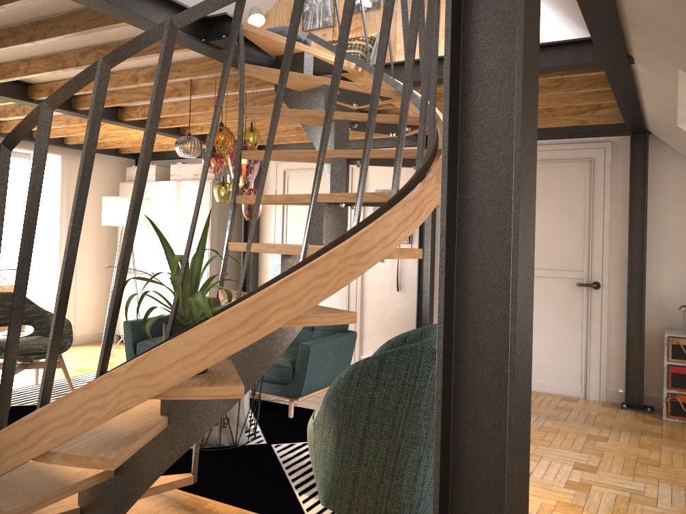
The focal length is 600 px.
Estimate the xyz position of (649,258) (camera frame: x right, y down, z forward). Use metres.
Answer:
(2.65, 0.01, 5.21)

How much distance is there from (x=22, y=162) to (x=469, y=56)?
7.02m

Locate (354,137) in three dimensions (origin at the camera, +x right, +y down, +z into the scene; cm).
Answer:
(12, -120, 599)

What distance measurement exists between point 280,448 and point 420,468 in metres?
1.42

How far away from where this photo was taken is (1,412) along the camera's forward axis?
2.12 metres

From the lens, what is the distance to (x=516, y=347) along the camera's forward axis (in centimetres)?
100

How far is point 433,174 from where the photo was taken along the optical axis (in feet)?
8.02

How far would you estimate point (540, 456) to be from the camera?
395 centimetres

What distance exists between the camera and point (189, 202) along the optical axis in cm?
698

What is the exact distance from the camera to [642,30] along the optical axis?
2562 millimetres

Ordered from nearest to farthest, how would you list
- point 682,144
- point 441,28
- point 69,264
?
1. point 69,264
2. point 682,144
3. point 441,28

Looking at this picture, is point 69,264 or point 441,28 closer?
point 69,264

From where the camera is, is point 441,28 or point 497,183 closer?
point 497,183

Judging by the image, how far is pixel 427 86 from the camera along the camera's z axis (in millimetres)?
2565

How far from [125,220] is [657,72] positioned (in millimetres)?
4623

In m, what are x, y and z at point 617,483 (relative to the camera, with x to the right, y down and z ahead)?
(1.58, 1.31, 3.54)

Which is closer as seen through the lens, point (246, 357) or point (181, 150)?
point (246, 357)

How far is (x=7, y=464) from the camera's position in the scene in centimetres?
200

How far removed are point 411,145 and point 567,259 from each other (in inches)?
74.2

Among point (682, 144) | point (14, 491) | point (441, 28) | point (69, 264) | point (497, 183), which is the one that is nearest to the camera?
point (497, 183)

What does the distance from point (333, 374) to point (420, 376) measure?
2.25 m

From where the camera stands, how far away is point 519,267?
3.29 ft

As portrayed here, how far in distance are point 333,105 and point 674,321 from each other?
4292 millimetres
